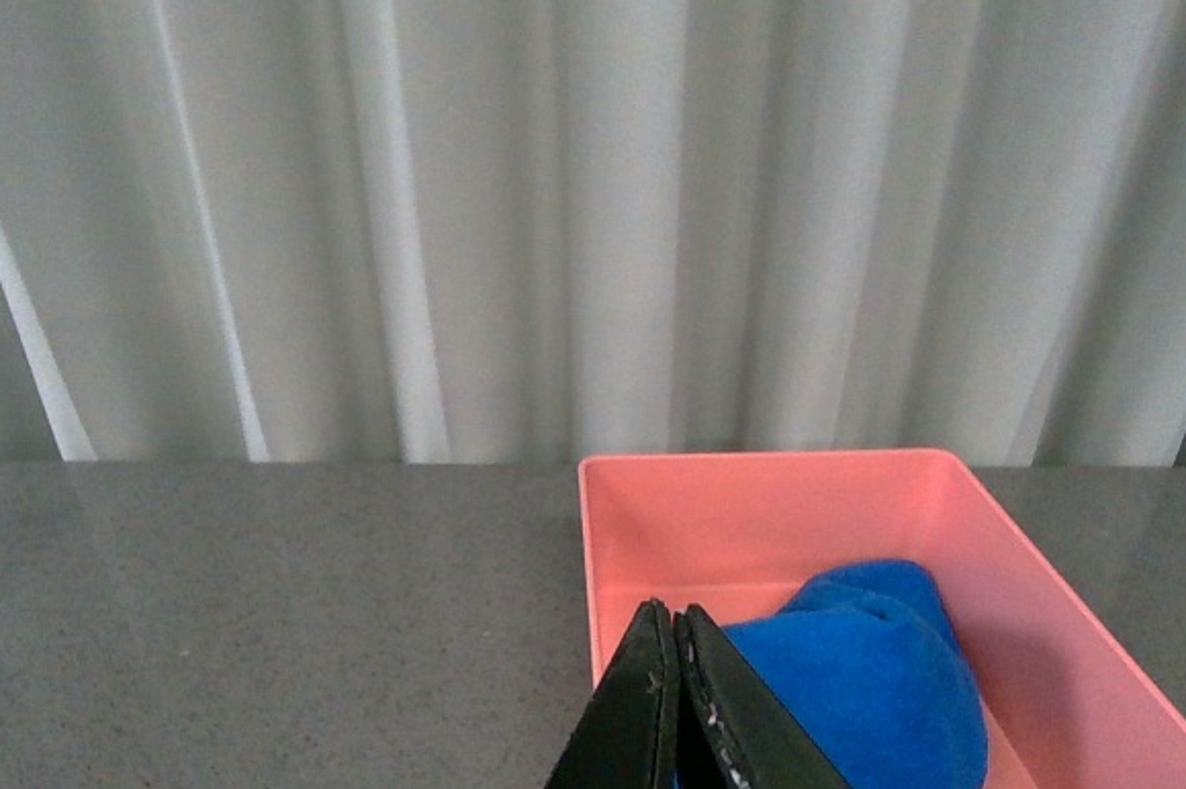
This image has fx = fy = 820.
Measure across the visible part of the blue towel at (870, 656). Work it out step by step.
Real span ≈ 13.3 cm
Edge pixels: (808, 581), (979, 788)
Span in the image = √((979 - 808)² + (788 - 581)²) = 268 px
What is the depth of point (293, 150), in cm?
58.7
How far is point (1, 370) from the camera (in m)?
0.680
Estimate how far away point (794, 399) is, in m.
0.667
